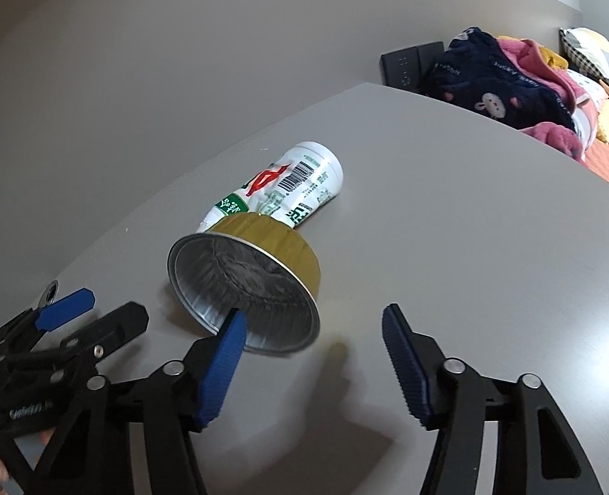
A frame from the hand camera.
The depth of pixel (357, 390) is 0.126 m.
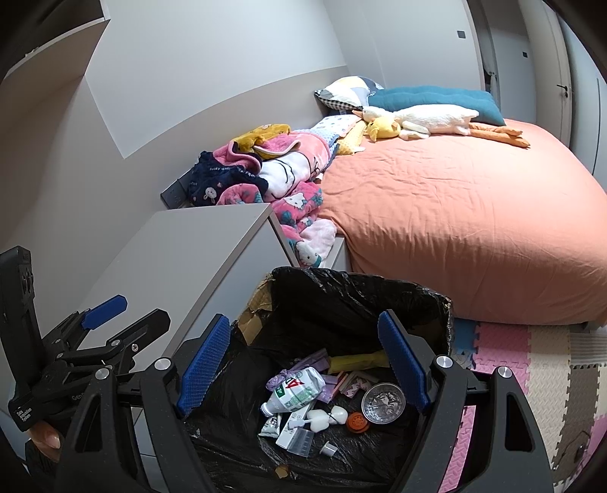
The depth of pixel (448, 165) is 0.836 m.
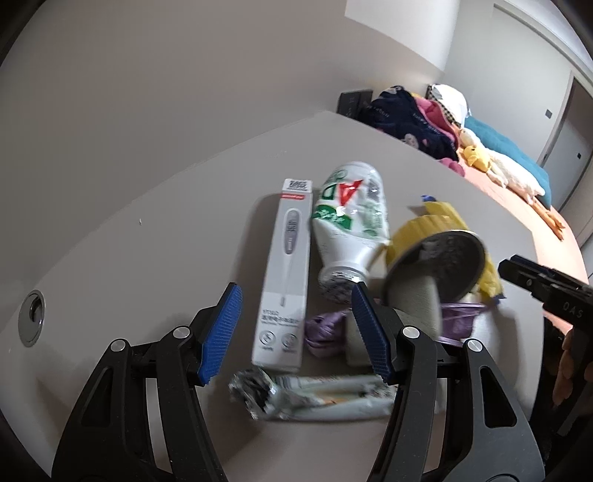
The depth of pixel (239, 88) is 0.239 m.
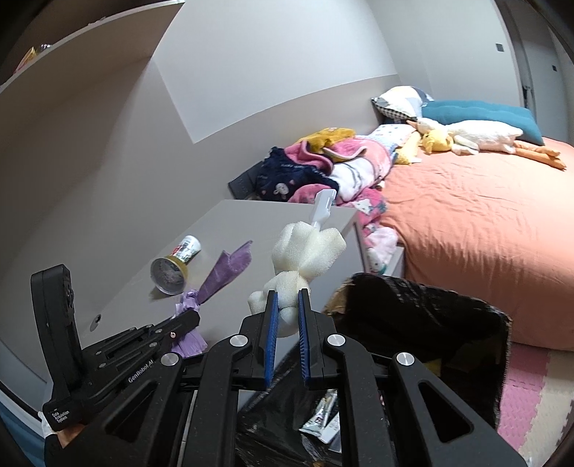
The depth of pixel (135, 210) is 0.540 m.
